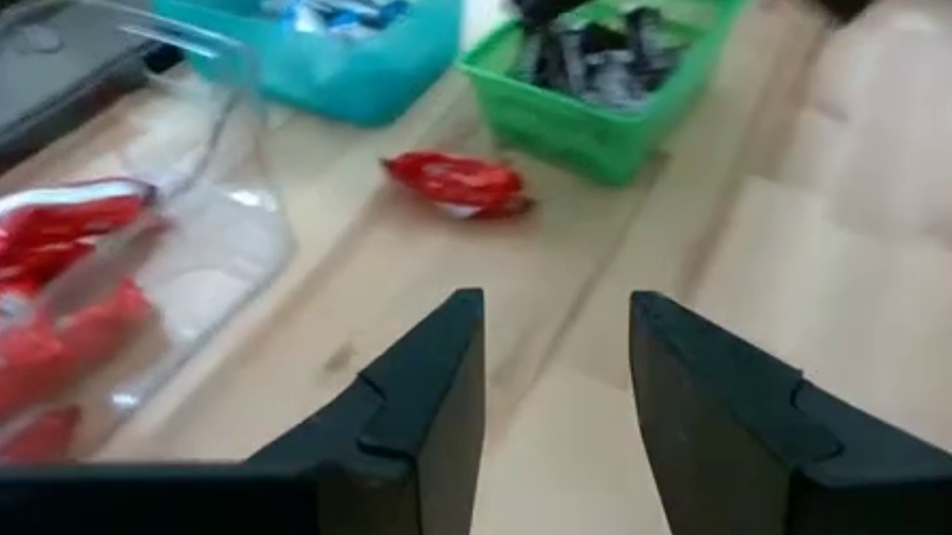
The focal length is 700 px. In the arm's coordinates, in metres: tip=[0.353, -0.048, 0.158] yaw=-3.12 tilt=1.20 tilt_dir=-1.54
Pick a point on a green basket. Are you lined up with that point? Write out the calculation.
Green basket: at (615, 78)
Spot straight below the gripper: below the image
Offset right in the image ≈ 0.049 m
Offset up in the image ≈ 0.246 m
Image right, in the arm's axes = (cos(yaw), sin(yaw)) = (cos(-3.12), sin(-3.12)) = (-1.000, -0.022)
Image up, in the arm's axes = (-sin(yaw), cos(yaw)) = (0.022, -1.000)
Move = offset right × image right + offset up × image up = 0.049 × (-1.000, -0.022) + 0.246 × (0.022, -1.000) = (-0.044, -0.247) m
Goal = tip + move = (0.353, -0.048) + (-0.044, -0.247) = (0.309, -0.295) m
Distance to move = √((-0.044)² + (-0.247)²) = 0.251 m
Lined up (within 0.02 m)? 0.251 ≥ 0.02, so no
